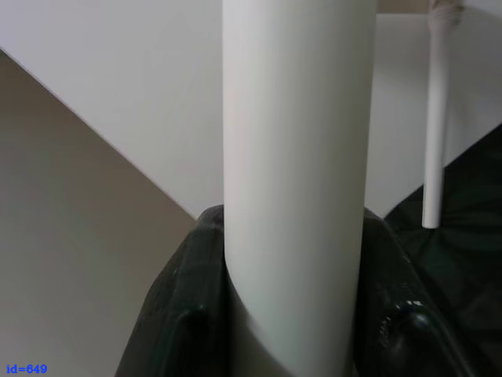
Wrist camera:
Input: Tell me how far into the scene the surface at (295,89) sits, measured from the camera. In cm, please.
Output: 5.6 centimeters.
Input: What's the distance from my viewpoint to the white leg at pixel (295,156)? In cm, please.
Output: 5.7 centimeters.
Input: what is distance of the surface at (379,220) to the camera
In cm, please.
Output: 7.5 centimeters.
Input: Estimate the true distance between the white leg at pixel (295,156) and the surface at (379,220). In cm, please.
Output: 3.2 centimeters.
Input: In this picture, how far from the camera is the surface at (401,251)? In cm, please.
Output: 6.7 centimeters.
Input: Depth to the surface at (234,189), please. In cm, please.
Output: 6.3 centimeters.
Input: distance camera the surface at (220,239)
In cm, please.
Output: 6.9 centimeters.
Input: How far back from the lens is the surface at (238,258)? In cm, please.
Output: 6.2 centimeters.
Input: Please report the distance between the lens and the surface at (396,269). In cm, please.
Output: 6.1 centimeters.
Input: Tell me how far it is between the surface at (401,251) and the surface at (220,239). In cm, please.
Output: 3.8 centimeters.
